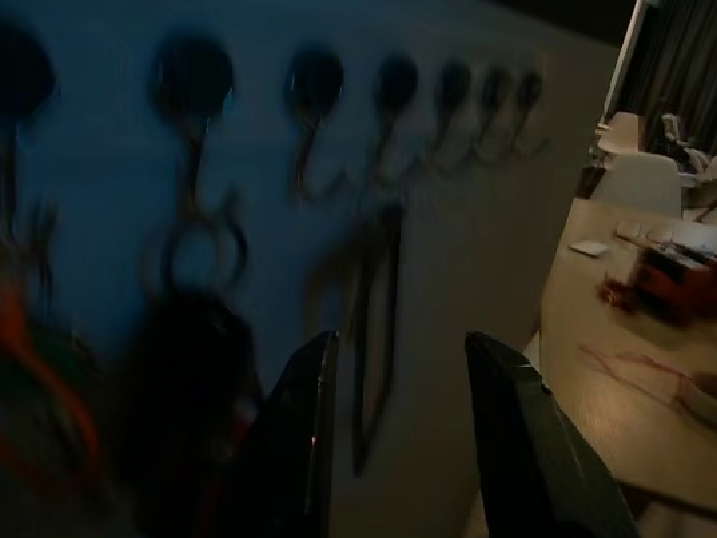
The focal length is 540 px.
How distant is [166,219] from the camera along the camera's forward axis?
0.377 feet

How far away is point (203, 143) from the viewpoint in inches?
4.58

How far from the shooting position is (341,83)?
0.146 metres

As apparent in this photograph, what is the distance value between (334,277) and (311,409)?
0.099 m

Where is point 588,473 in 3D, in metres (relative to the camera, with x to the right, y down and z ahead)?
(0.032, 0.028, 0.072)

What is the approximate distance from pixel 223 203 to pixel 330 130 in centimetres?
4.1

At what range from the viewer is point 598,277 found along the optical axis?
2.795 feet

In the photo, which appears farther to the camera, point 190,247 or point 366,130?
point 366,130

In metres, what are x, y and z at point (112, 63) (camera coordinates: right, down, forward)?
(-0.044, -0.037, 0.095)

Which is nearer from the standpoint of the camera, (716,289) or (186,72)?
(186,72)

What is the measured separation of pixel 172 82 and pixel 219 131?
0.015 m

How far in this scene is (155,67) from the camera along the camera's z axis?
102mm

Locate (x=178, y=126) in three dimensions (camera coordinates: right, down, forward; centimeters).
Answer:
(-3.7, -2.9, 11.0)

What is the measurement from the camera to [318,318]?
0.179 meters

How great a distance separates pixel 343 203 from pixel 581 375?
0.512m

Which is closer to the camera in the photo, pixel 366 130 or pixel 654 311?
pixel 366 130

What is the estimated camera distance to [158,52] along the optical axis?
0.102 m

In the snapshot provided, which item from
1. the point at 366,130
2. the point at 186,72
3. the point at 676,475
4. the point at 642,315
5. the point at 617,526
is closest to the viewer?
the point at 617,526

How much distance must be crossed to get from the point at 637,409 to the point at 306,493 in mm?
578

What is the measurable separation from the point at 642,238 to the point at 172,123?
1016 millimetres

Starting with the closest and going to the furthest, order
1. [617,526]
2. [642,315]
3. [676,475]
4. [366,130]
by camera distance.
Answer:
1. [617,526]
2. [366,130]
3. [676,475]
4. [642,315]

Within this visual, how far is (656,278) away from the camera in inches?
31.21

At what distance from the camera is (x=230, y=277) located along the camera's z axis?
0.134 metres
